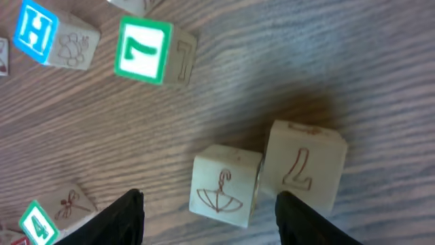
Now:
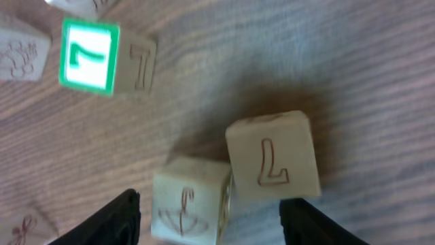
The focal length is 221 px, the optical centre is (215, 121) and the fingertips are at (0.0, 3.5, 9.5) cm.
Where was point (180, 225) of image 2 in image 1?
[216, 203]
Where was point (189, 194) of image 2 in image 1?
[227, 176]
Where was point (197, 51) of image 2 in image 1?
[235, 48]
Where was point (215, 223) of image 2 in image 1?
[249, 203]
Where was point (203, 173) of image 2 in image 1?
[238, 159]
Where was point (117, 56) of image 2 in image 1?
[168, 51]
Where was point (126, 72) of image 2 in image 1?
[173, 65]
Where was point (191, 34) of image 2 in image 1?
[230, 32]
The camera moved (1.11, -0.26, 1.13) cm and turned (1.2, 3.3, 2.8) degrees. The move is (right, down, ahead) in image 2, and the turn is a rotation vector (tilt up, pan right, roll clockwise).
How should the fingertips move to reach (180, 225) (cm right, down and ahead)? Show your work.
Match in image 1: (216, 203)
Lens distortion: small
Corrected for the turn = (216, 203) rotated by (-1.2, -3.3, -2.8) degrees = (207, 209)
Parallax in x = 207 - 180 = 27 px
Pixels from centre = 207 - 215 = -8 px
Depth = (focal length × move right - pixels from centre × move ahead) / parallax = (221 × 1.11 - (-8) × 1.13) / 27 = (245.31 - (-9.04)) / 27 = 254.35 / 27 = 9.4 cm
Right of the camera = (x - centre x) × depth / focal length = (180 - 215) × 9.4 / 221 = -1.5 cm
Down from the camera = (y - centre y) × depth / focal length = (225 - 121) × 9.4 / 221 = 4.4 cm
From the fingertips = (right, down, depth) - fingertips = (-1.5, 4.4, 9.4) - (0.0, 3.5, 9.5) = (-1.5, 0.9, -0.1) cm
If I closed now, would that point be between the fingertips? yes
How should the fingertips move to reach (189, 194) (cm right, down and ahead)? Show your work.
Match in image 1: (227, 176)
Lens distortion: small
Corrected for the turn = (227, 176) rotated by (-1.2, -3.3, -2.8) degrees = (217, 180)
Parallax in x = 217 - 189 = 28 px
Pixels from centre = 217 - 215 = 2 px
Depth = (focal length × move right - pixels from centre × move ahead) / parallax = (221 × 1.11 - 2 × 1.13) / 28 = (245.31 - 2.26) / 28 = 243.05 / 28 = 8.7 cm
Right of the camera = (x - centre x) × depth / focal length = (189 - 215) × 8.7 / 221 = -1.0 cm
Down from the camera = (y - centre y) × depth / focal length = (194 - 121) × 8.7 / 221 = 2.9 cm
From the fingertips = (right, down, depth) - fingertips = (-1.0, 2.9, 8.7) - (0.0, 3.5, 9.5) = (-1.0, -0.6, -0.8) cm
If I closed now, would that point be between the fingertips? yes
